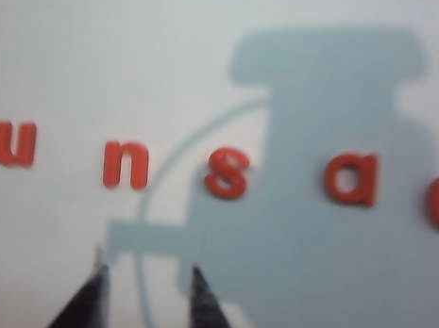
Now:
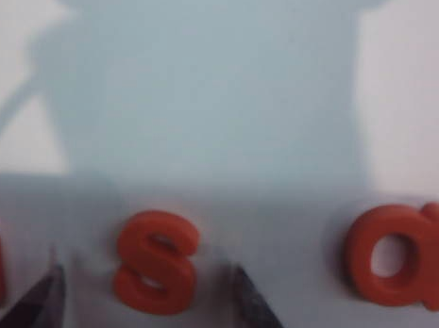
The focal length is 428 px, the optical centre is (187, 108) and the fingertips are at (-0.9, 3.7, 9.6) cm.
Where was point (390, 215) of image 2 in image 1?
[346, 156]
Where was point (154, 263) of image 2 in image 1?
[227, 170]
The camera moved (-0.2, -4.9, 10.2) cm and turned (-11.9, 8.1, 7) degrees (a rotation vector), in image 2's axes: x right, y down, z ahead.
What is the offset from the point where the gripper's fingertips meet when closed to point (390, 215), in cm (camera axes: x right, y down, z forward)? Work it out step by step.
In image 1: (346, 156)
Lens distortion: small
With the camera's turn undone = (346, 156) rotated by (11.9, -8.1, -7) degrees = (280, 51)
Disparity in y = 51 - 215 = -164 px
Pixels from centre = 51 - 108 = -57 px
Depth = (focal length · move down - pixels from centre · move ahead) / disparity = (428 · (-4.9) - (-57) · 10.2) / (-164) = (-2097.2 - (-581.4)) / (-164) = -1515.8 / (-164) = 9.2 cm
Right of the camera = (x - centre x) · depth / focal length = (390 - 187) · 9.2 / 428 = 4.4 cm
Down from the camera = (y - centre y) · depth / focal length = (215 - 108) · 9.2 / 428 = 2.3 cm
Offset = (right, down, depth) - fingertips = (4.4, 2.3, 9.2) - (-0.9, 3.7, 9.6) = (5.3, -1.4, -0.4) cm
Would closing now pinch that exact spot? no
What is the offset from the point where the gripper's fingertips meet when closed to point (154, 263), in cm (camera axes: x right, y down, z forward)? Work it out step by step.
In image 1: (227, 170)
Lens distortion: small
With the camera's turn undone = (227, 170) rotated by (11.9, -8.1, -7) degrees = (168, 79)
Disparity in y = 79 - 263 = -184 px
Pixels from centre = 79 - 108 = -29 px
Depth = (focal length · move down - pixels from centre · move ahead) / disparity = (428 · (-4.9) - (-29) · 10.2) / (-184) = (-2097.2 - (-295.8)) / (-184) = -1801.4 / (-184) = 9.8 cm
Right of the camera = (x - centre x) · depth / focal length = (154 - 187) · 9.8 / 428 = -0.8 cm
Down from the camera = (y - centre y) · depth / focal length = (263 - 108) · 9.8 / 428 = 3.5 cm
Offset = (right, down, depth) - fingertips = (-0.8, 3.5, 9.8) - (-0.9, 3.7, 9.6) = (0.1, -0.2, 0.2) cm
Would closing now pinch that exact spot? yes
